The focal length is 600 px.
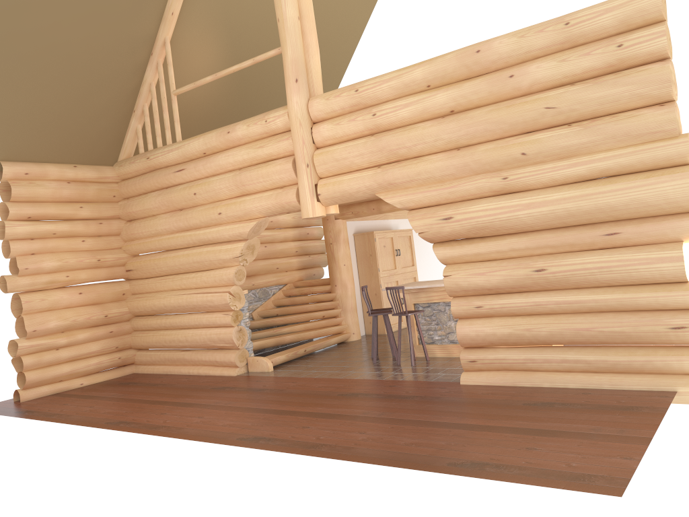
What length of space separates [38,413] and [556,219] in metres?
8.39

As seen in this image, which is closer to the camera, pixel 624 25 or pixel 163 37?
pixel 624 25

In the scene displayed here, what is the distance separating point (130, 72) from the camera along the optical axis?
1167cm

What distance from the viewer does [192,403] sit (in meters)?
8.95

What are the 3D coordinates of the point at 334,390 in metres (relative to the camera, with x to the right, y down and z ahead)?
(-0.14, 1.92, 8.70)

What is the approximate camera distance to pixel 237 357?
10.9 metres

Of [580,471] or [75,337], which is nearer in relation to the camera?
[580,471]

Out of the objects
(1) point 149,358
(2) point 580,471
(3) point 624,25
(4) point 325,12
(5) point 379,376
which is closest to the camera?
(2) point 580,471

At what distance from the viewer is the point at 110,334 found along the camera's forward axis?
40.2 feet

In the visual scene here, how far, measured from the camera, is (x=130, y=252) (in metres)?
12.6

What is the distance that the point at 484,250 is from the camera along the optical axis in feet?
26.1

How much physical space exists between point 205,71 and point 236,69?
2715mm

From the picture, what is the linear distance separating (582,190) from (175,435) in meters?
5.71

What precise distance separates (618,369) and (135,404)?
6999mm

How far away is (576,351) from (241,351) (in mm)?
6018

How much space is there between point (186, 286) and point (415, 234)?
23.6ft

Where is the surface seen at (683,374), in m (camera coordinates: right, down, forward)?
(3.79, 1.30, 6.66)

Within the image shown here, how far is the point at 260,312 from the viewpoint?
1318cm

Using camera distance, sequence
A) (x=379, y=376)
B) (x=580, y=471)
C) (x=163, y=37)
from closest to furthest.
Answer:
(x=580, y=471) < (x=379, y=376) < (x=163, y=37)

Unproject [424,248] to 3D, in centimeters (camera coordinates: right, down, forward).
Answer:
(226, -28, 1693)

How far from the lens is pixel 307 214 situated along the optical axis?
947cm

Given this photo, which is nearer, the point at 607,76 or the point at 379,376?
the point at 607,76

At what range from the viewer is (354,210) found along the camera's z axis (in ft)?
43.0
